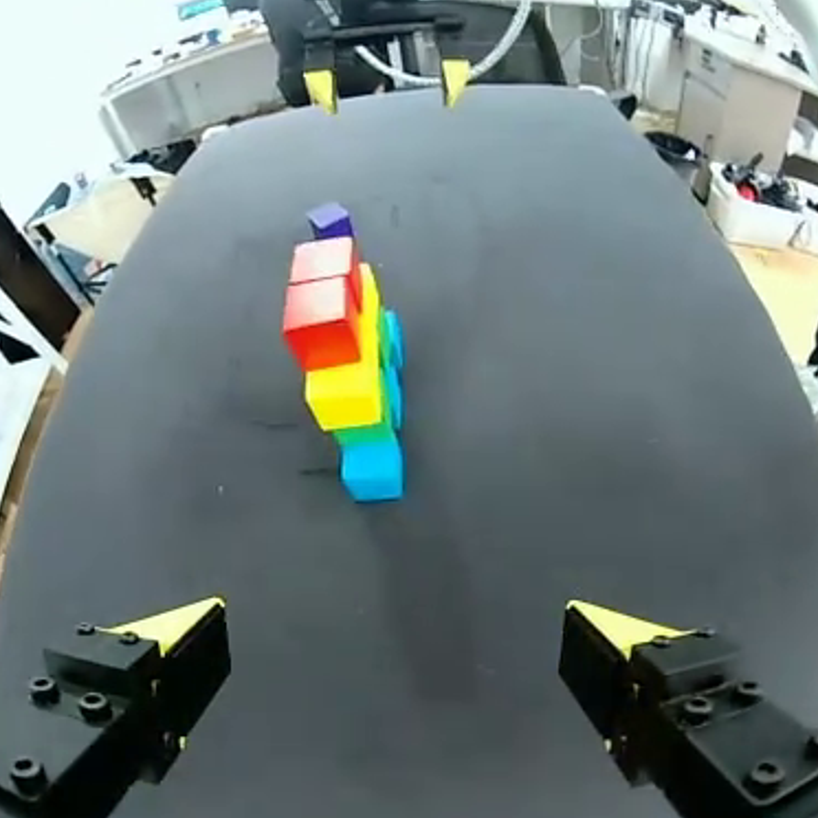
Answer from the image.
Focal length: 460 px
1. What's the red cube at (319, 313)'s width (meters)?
0.032 m.
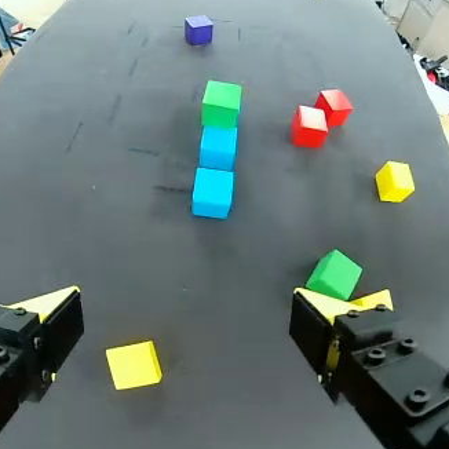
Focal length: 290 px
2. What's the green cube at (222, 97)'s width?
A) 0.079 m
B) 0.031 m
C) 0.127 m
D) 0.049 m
B
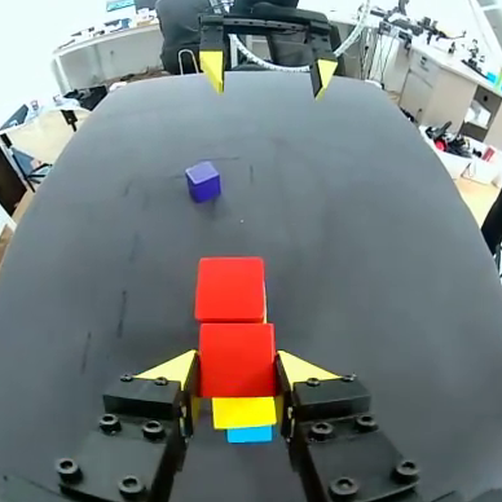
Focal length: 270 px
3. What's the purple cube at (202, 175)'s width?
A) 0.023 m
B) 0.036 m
B
